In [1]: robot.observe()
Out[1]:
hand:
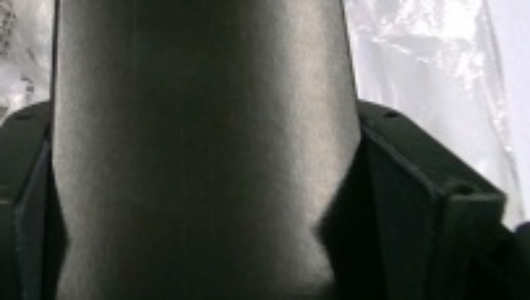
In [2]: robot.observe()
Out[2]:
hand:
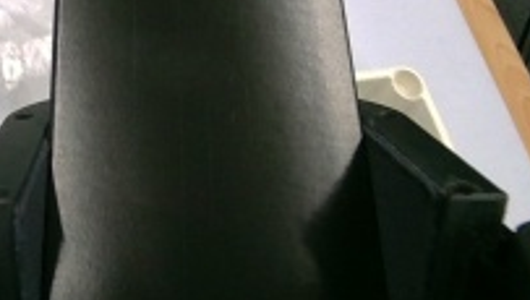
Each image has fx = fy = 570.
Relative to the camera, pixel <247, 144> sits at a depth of 9 centimetres.
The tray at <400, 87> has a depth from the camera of 31 centimetres.
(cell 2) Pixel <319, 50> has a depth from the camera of 9 centimetres.
